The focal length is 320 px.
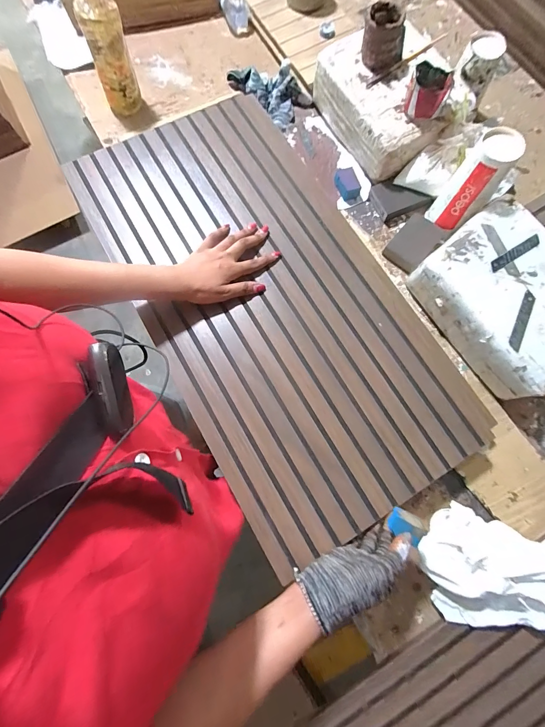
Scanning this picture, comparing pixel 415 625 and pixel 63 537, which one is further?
pixel 415 625

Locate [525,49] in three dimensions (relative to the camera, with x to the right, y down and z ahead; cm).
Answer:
(55.8, -69.2, 70.3)

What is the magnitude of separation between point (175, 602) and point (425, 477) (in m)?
0.372

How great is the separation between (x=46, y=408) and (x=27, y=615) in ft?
0.327

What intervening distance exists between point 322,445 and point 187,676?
29.0cm

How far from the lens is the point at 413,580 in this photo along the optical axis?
48.8cm

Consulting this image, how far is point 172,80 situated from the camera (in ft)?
2.492

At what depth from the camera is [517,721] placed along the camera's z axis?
43.1 centimetres

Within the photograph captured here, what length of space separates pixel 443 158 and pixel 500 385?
0.431 metres

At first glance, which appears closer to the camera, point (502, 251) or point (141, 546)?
point (141, 546)

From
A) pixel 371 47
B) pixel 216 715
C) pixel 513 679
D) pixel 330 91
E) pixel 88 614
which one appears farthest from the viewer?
pixel 330 91

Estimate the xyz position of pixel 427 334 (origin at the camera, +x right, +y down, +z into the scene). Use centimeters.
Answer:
(26.0, -4.8, 53.5)

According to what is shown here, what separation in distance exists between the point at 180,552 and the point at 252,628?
0.664 ft

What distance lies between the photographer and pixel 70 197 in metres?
1.843

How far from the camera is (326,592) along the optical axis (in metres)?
0.339

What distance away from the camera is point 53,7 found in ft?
2.628

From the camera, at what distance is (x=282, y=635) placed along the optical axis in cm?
32.4

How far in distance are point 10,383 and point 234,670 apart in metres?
0.337

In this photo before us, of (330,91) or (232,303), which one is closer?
(232,303)

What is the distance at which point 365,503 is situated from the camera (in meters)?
0.448

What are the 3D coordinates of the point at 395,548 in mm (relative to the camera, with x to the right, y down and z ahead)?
(139, 210, 361)

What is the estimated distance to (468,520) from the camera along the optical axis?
1.599ft

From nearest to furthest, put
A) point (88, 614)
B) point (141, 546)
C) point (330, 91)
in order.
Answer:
point (88, 614)
point (141, 546)
point (330, 91)
